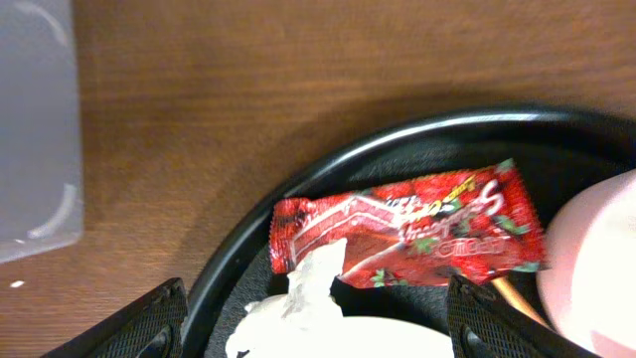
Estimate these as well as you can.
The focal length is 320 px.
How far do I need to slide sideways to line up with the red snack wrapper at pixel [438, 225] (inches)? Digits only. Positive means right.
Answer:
2.4
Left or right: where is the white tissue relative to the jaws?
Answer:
left
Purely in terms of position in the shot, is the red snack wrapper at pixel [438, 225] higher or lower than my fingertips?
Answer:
higher
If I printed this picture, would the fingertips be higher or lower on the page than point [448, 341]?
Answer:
higher
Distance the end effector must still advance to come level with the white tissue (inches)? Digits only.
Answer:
1.4
